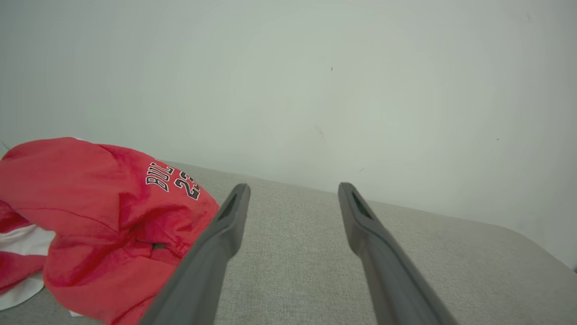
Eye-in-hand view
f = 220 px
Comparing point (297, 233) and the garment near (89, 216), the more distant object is point (297, 233).
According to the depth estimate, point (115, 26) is 48 cm from the camera.
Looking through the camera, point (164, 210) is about 22 cm away.
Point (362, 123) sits 61 cm from the camera.
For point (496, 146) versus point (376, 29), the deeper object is point (496, 146).
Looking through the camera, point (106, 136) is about 59 cm away.
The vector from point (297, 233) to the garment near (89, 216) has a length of 23 cm.
